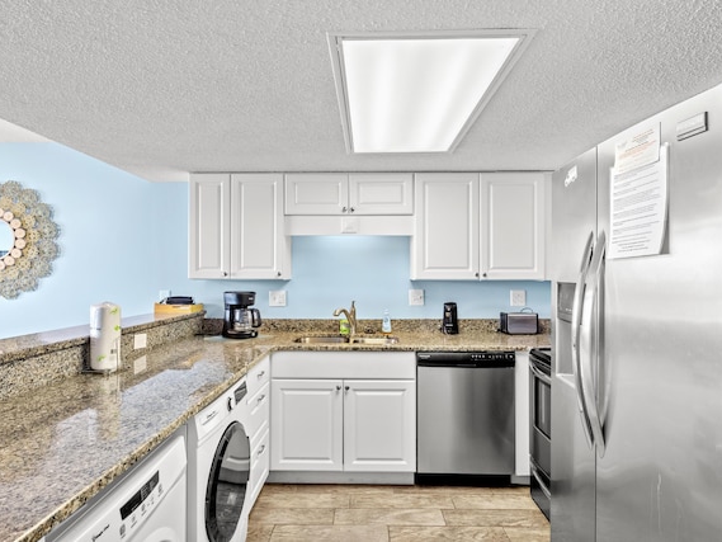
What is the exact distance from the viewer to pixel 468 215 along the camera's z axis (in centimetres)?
331

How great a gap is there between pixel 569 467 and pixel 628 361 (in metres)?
0.63

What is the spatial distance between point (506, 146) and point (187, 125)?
1752 millimetres

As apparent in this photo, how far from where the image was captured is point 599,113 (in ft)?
7.03

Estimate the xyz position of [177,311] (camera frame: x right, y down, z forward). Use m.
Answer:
(-1.35, 0.30, 3.34)

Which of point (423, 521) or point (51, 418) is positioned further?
point (423, 521)

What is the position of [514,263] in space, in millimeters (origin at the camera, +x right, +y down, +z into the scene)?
(1096, -55, 3318)

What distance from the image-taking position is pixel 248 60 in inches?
62.7

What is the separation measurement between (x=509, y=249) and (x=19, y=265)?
3.91 metres

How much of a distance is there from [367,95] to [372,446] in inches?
82.6

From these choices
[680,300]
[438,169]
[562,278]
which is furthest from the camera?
[438,169]

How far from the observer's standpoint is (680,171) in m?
1.08

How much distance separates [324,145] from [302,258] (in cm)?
120

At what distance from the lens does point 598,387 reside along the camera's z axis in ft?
4.48

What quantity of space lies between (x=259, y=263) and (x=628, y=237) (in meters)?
2.52

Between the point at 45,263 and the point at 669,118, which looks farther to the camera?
the point at 45,263

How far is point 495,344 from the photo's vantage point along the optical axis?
2979 mm

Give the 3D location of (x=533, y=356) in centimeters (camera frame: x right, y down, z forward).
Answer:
(104, 51, 279)

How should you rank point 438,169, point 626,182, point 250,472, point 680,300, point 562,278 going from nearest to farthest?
point 680,300 < point 626,182 < point 562,278 < point 250,472 < point 438,169

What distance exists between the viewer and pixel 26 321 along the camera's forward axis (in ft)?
12.4

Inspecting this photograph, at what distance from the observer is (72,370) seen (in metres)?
1.94

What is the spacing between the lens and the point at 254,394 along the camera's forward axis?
2.46 metres

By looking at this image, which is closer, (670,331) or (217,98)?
(670,331)
